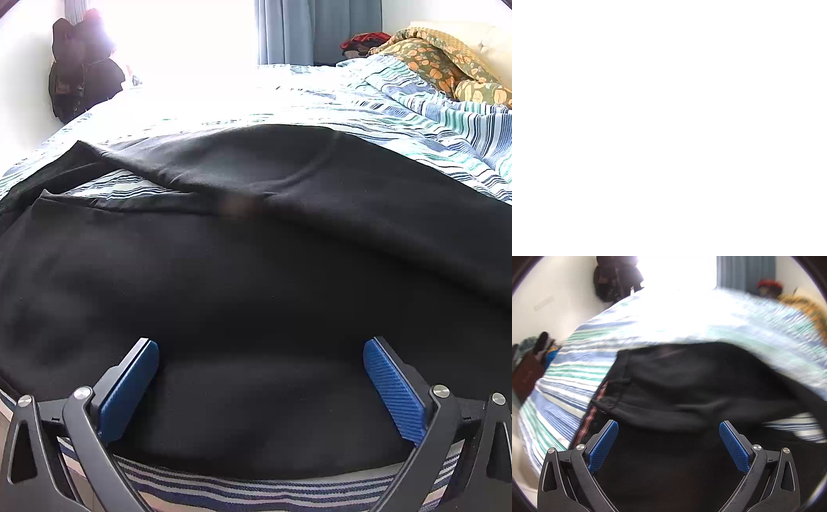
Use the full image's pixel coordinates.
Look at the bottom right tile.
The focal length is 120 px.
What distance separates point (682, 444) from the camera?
0.14m

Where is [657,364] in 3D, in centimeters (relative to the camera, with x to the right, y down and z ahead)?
(-2.2, -4.6, 24.1)

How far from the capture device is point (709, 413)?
15.4cm

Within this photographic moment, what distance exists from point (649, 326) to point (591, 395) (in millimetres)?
332

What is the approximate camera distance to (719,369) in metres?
0.22

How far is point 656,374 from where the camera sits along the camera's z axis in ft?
0.72

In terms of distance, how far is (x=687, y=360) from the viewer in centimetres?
24.6

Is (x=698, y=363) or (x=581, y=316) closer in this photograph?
(x=698, y=363)

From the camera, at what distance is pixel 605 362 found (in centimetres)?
30.0

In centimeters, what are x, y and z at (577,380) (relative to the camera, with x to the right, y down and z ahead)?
(-24.4, -1.7, 26.1)

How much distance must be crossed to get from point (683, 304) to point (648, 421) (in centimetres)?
72.3

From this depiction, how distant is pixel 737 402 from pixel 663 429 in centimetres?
12.1

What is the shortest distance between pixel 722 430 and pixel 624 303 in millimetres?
938

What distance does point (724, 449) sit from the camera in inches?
4.98

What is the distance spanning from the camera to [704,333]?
360 mm

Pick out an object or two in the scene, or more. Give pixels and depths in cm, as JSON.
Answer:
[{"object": "pants", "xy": [679, 393], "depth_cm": 18.6}, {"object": "red-striped inner waistband", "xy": [590, 413], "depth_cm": 17.6}]

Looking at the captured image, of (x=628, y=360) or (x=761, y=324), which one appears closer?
(x=628, y=360)

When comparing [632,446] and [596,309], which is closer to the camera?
[632,446]
